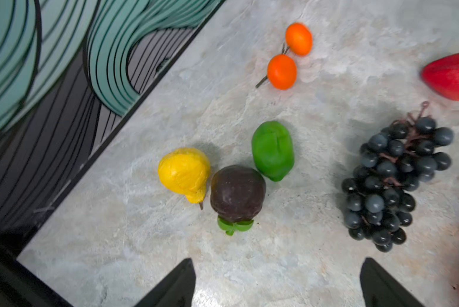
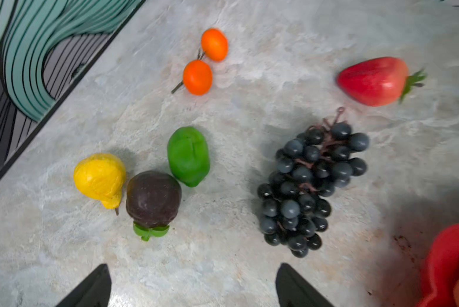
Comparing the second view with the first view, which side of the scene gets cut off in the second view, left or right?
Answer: left
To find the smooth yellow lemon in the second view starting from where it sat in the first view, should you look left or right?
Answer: left
